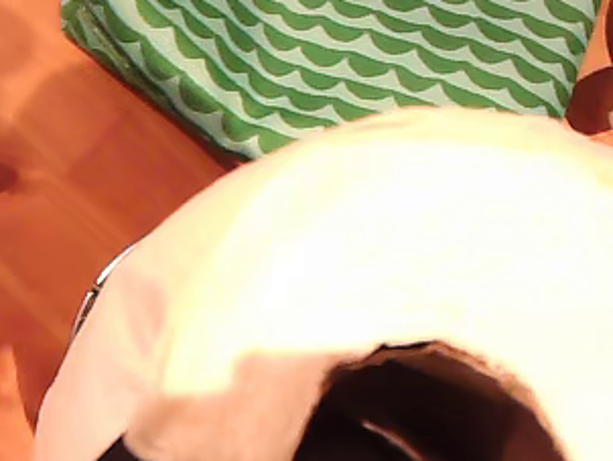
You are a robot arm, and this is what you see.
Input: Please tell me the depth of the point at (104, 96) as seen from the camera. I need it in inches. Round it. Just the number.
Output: 16
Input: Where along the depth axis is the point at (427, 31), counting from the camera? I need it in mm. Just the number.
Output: 399
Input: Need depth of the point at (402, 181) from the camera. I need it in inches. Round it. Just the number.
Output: 4
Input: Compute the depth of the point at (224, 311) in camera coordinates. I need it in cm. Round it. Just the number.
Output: 10
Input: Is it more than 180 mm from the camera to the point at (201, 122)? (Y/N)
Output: Y.
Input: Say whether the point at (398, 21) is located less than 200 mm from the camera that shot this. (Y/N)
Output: N.
